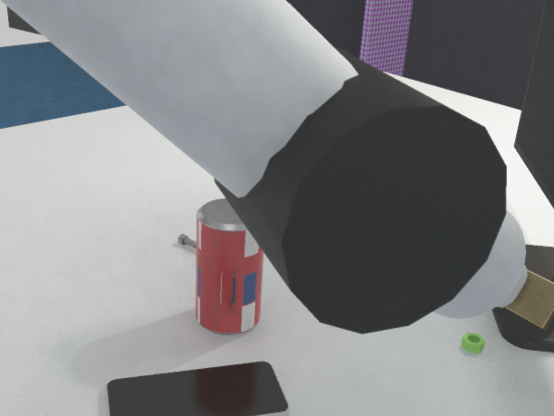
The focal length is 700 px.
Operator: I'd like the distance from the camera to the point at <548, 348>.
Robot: 69.4 cm.
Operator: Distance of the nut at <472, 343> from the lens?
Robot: 68.7 cm.
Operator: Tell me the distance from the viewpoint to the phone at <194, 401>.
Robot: 58.9 cm.
